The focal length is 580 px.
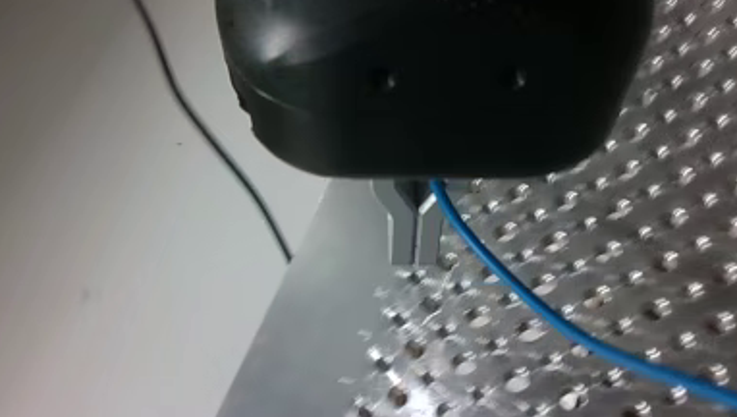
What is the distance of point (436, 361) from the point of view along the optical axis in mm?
228

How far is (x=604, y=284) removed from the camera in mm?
224

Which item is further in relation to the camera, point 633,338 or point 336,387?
point 336,387

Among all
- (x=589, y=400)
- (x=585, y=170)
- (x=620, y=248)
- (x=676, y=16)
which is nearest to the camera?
(x=589, y=400)

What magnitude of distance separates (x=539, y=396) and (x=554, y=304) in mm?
36

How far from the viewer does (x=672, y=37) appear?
27.6cm

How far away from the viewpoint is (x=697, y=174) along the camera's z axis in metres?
0.236

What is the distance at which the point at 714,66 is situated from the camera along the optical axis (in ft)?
0.853

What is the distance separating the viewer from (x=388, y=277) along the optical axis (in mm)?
255

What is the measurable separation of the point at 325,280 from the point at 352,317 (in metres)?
0.023

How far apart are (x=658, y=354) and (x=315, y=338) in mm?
132

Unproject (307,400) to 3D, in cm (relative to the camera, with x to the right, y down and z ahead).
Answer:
(-2.5, 7.8, 23.6)

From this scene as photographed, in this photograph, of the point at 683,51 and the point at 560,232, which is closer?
the point at 560,232

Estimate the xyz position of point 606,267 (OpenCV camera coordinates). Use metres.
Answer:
(0.092, 0.023, 0.227)

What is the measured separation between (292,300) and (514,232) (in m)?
0.102

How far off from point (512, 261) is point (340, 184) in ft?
0.310

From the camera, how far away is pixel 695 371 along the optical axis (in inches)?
7.81

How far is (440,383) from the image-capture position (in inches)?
8.79

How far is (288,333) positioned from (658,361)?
0.477 ft

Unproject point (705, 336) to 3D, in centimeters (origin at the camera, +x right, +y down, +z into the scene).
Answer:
(11.7, 4.5, 20.3)

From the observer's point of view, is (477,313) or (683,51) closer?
(477,313)

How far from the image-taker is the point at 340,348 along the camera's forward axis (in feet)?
0.799

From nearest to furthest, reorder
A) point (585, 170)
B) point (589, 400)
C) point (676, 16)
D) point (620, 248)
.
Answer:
point (589, 400) < point (620, 248) < point (585, 170) < point (676, 16)
